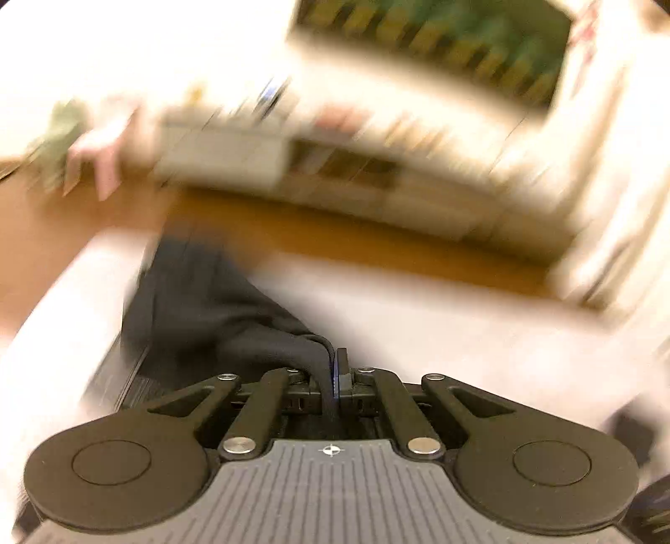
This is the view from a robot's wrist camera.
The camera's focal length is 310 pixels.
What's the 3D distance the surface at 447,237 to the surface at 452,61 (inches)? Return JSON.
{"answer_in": 36.3}
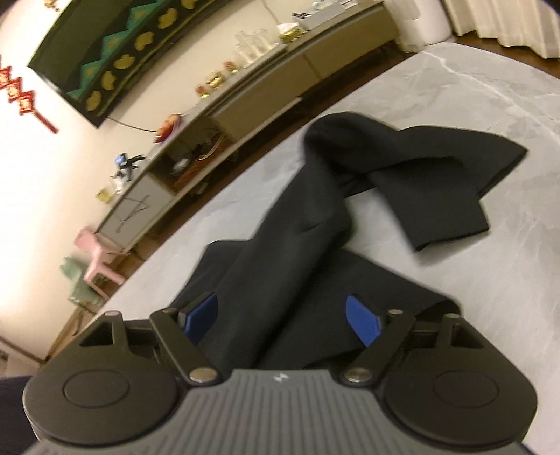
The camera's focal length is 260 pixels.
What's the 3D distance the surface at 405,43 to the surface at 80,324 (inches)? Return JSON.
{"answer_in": 154.6}
